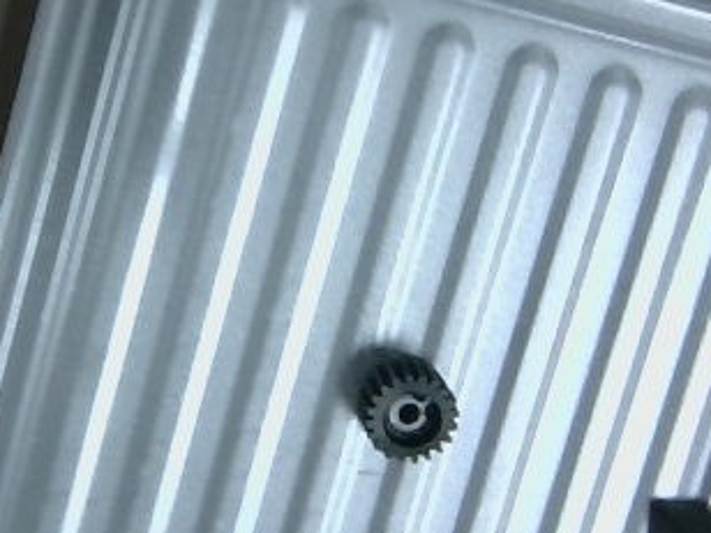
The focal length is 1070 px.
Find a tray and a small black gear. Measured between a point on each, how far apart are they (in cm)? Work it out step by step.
Tray: pixel (345, 109), depth ≈ 24.5 cm
Small black gear: pixel (405, 402), depth ≈ 24.4 cm
Offset across the image ≈ 6.8 cm
Depth offset = 24.5 − 24.4 = 0.1 cm
Straight-line distance = √(offset across the image² + depth offset²) = √(6.8² + 0.1²) = 6.8 cm
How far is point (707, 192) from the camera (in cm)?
25.1
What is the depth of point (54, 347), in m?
0.248
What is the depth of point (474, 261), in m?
0.251
